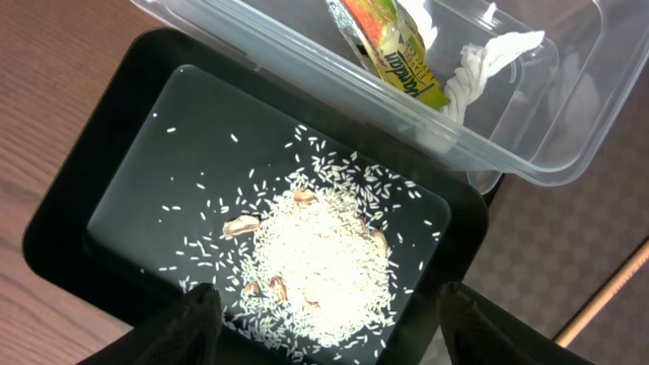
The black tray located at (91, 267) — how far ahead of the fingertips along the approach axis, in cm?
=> 12.3
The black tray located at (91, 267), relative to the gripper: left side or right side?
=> left
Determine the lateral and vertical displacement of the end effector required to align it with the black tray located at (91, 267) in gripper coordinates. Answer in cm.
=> 17.8 left and 9.4 down
